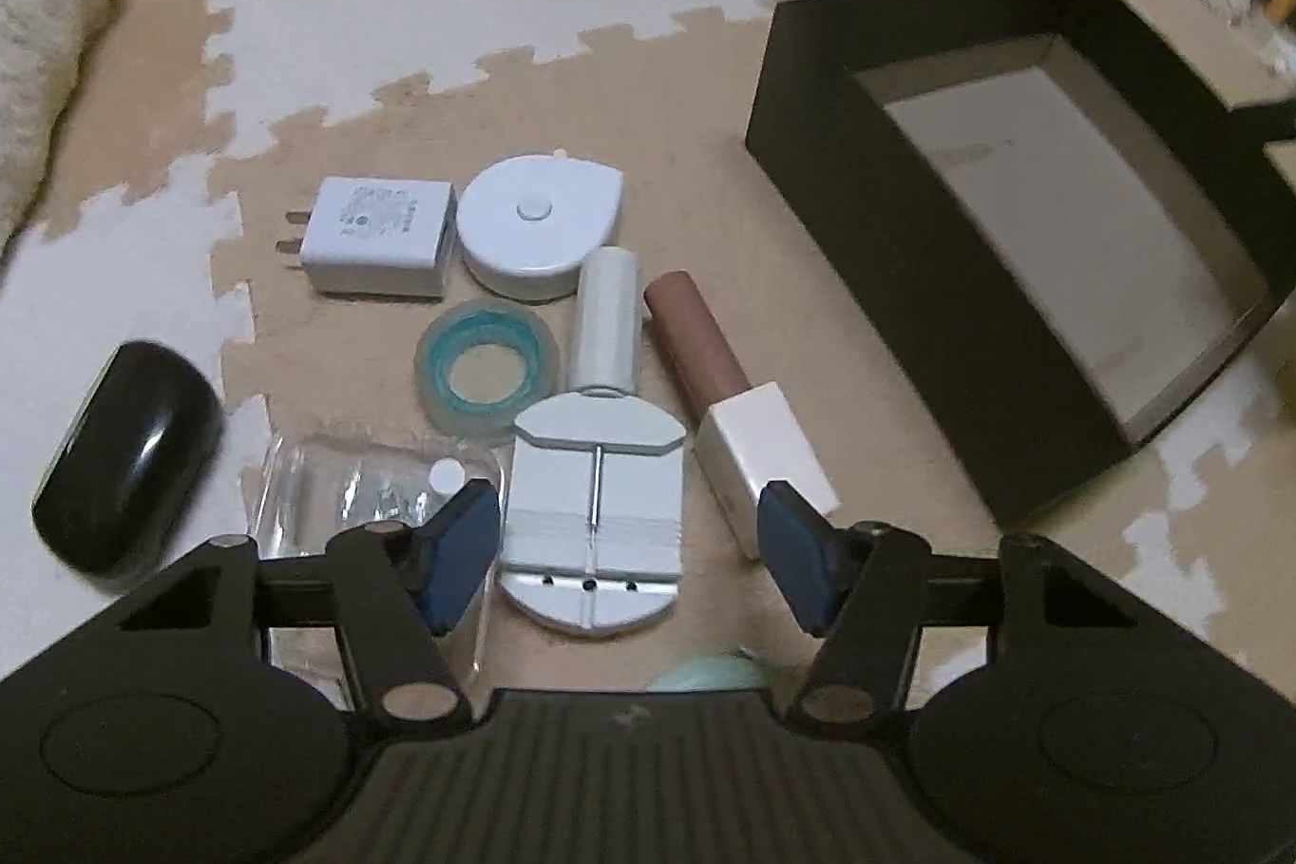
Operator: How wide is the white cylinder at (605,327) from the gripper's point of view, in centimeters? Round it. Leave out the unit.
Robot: 2
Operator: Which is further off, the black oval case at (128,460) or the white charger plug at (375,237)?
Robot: white charger plug
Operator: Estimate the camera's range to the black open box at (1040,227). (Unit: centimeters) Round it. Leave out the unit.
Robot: 26
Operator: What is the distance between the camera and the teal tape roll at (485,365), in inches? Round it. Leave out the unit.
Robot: 8
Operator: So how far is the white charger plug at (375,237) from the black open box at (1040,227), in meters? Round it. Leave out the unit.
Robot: 0.26
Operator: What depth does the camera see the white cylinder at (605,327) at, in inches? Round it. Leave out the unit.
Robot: 8
